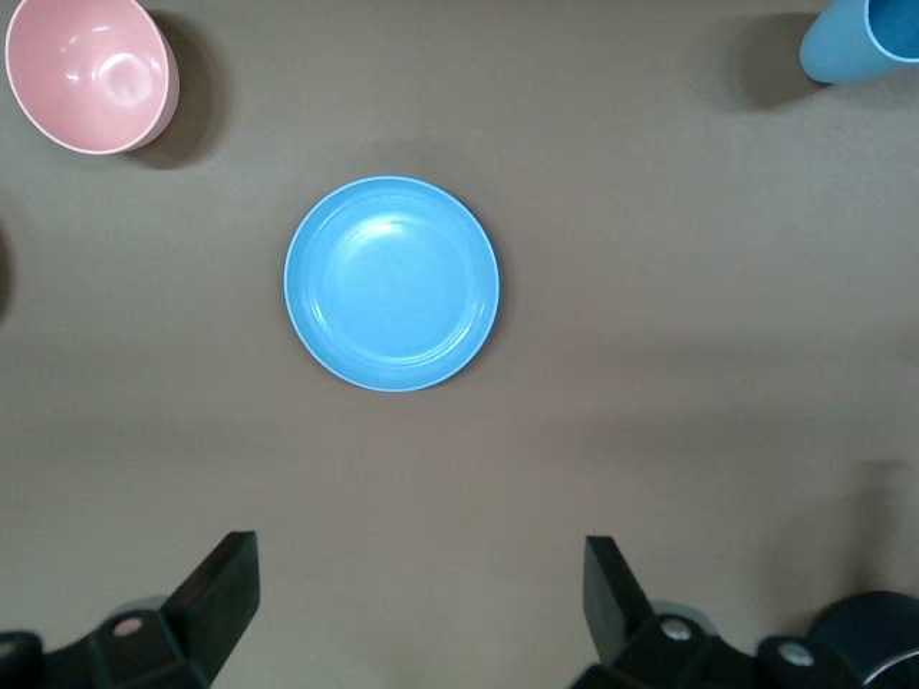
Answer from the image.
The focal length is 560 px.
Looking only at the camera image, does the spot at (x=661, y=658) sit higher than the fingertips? No.
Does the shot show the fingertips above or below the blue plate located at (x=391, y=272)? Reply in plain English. The fingertips appear below the blue plate located at (x=391, y=272) in the shot.
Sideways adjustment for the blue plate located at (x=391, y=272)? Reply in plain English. The lateral move that lines the hand up with the blue plate located at (x=391, y=272) is 5.4 centimeters to the left.
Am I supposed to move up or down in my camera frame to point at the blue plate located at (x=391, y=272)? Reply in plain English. Per the wrist feed, pointing the jaws at the blue plate located at (x=391, y=272) needs a move up.
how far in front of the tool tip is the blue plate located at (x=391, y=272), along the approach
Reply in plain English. For the fingertips to be even with the blue plate located at (x=391, y=272), the arm must advance 37.5 centimeters.
